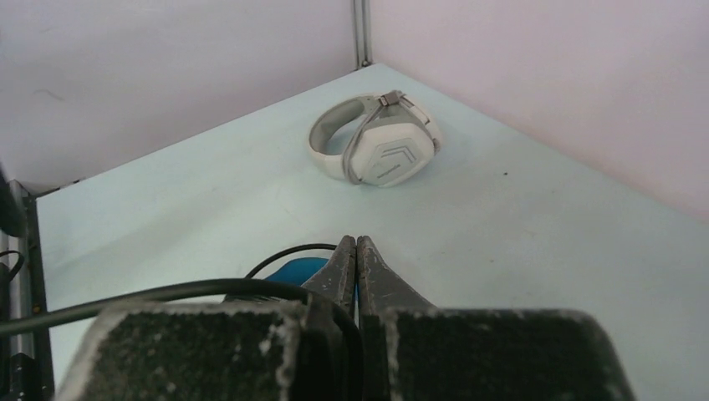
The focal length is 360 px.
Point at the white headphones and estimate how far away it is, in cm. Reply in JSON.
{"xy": [395, 142], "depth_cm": 46.7}
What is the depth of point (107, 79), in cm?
60.5
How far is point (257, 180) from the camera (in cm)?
56.2
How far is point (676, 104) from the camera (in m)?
0.422
